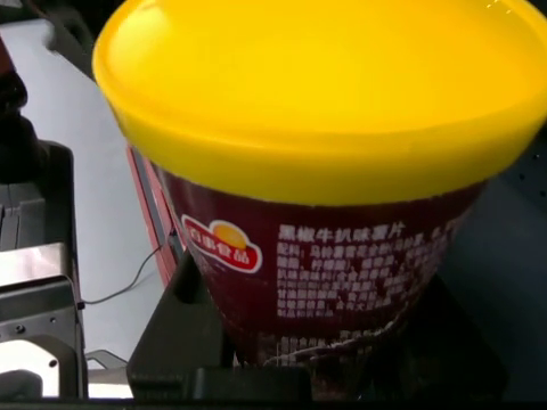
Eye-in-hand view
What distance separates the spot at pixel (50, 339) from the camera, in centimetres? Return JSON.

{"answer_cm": 40.2}

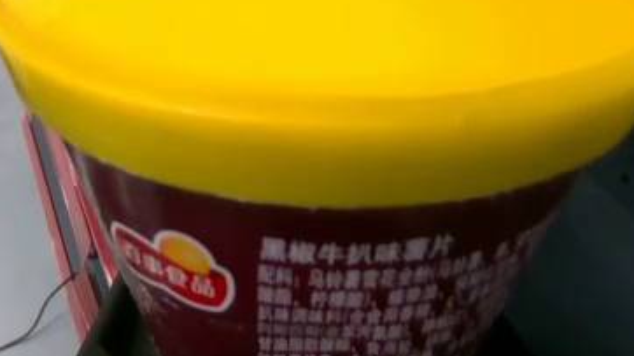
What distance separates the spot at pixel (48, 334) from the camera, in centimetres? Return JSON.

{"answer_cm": 127.7}

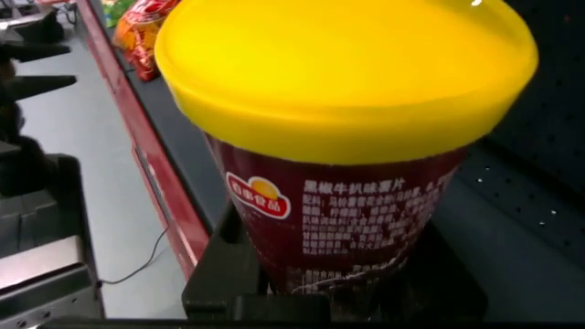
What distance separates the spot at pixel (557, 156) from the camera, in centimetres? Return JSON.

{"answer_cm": 30.0}

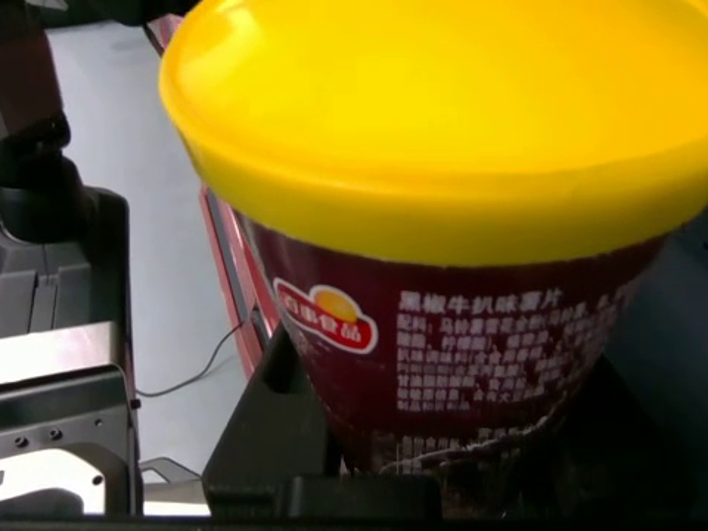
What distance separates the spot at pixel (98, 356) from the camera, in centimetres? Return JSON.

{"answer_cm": 45.7}

